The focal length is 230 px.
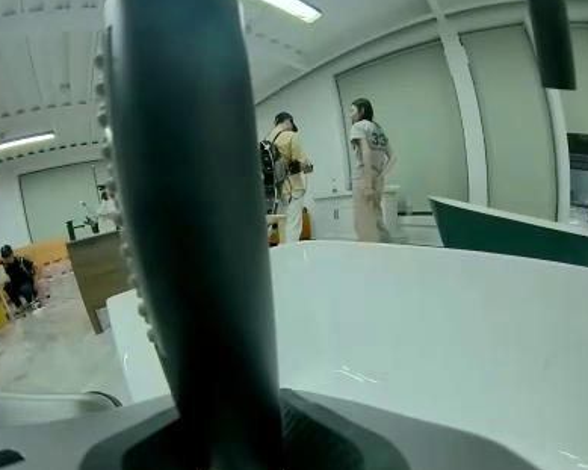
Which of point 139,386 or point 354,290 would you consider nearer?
point 139,386

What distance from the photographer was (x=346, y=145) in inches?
132.54

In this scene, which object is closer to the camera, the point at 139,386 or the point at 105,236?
the point at 139,386

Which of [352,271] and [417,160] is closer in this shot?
[352,271]

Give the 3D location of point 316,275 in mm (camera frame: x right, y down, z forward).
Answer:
(86, 149, 843)

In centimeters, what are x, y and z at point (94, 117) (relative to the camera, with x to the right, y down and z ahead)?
(-316.6, -216.0, 280.6)

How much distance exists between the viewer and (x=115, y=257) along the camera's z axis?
1385 millimetres

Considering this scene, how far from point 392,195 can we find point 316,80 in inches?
83.82

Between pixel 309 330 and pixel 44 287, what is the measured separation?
16.098 ft

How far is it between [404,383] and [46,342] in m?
2.45

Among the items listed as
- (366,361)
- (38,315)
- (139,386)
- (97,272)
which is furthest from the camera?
(38,315)

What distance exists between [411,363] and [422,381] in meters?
0.06

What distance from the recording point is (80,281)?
3.884 ft

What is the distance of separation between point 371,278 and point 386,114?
3.01 m

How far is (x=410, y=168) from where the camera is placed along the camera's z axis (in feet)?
9.58

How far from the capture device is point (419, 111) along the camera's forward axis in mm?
2674

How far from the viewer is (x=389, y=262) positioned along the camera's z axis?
0.69 m

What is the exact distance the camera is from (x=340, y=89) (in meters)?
3.27

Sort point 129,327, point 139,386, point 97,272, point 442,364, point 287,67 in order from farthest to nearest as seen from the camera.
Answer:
point 287,67 > point 97,272 > point 442,364 > point 129,327 > point 139,386

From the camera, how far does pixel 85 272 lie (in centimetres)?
121.4

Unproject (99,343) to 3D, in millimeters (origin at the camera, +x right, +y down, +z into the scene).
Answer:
(-1366, 741, 1125)

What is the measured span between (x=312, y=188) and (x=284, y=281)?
3143 mm

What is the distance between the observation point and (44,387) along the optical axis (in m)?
0.61
